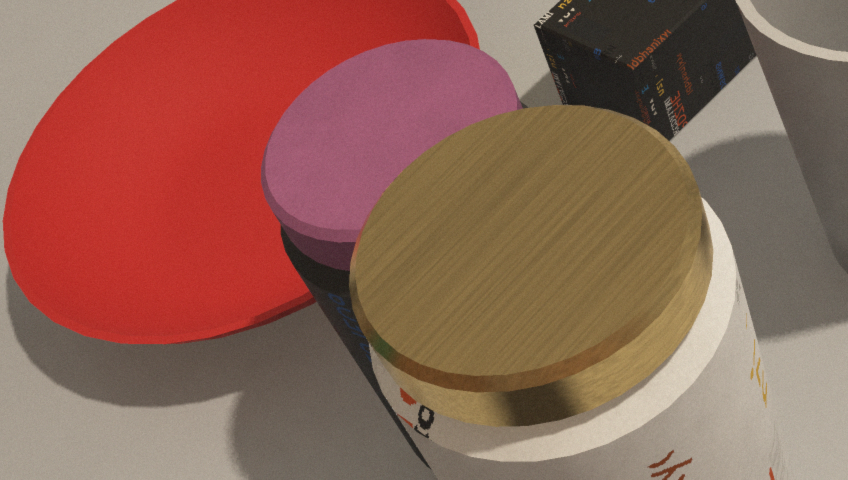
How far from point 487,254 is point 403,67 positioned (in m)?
0.101

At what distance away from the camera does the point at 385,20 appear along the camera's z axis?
510mm

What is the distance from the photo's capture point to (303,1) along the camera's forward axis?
1.734 ft

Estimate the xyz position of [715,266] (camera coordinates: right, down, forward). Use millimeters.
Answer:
(53, 5, 251)

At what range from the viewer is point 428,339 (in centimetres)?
24.0

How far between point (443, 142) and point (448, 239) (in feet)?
0.083

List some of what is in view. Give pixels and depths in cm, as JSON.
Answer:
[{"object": "jar", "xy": [563, 308], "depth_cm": 23.4}]

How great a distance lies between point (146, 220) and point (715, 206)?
0.208m

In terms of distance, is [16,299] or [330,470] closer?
[330,470]

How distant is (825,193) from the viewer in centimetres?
36.3

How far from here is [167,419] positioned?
0.448 meters

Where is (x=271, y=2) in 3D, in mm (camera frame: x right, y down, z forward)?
(-59, -92, 533)

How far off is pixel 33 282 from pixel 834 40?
0.874 feet

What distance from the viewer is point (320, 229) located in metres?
0.312

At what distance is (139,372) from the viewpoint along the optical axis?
0.465 metres

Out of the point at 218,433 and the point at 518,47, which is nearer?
the point at 218,433

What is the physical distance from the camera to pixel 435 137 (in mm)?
318
